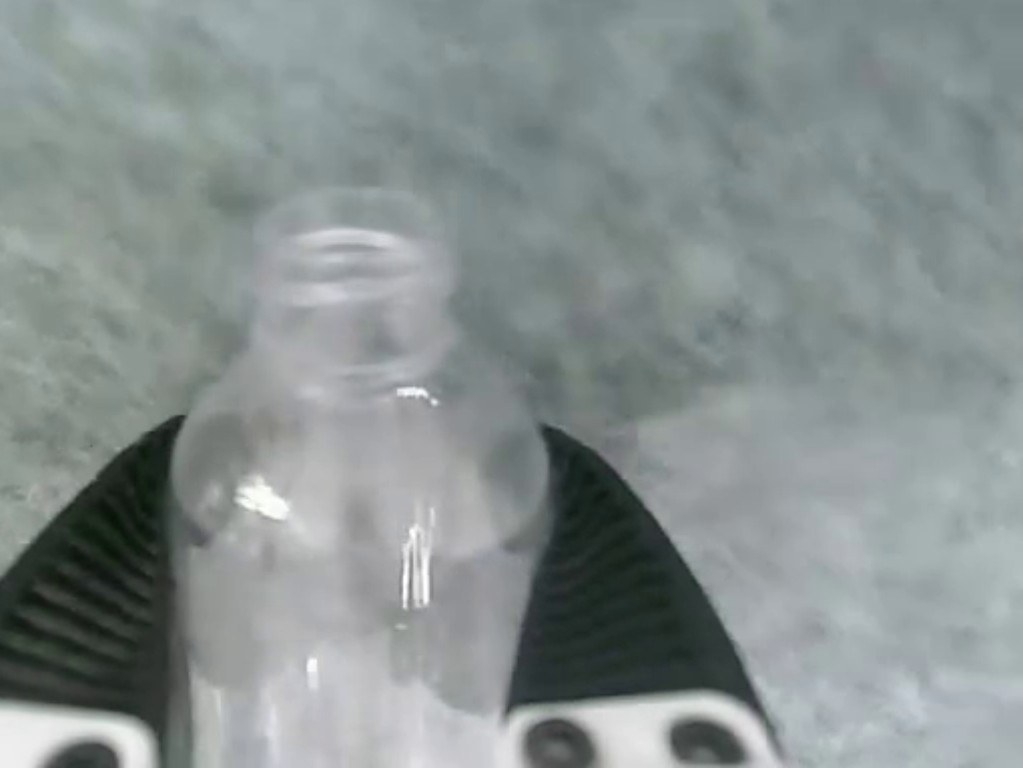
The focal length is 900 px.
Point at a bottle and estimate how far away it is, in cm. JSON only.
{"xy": [392, 446], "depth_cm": 10.9}
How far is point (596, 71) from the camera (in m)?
0.097
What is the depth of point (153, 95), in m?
0.101
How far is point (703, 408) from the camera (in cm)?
11.6
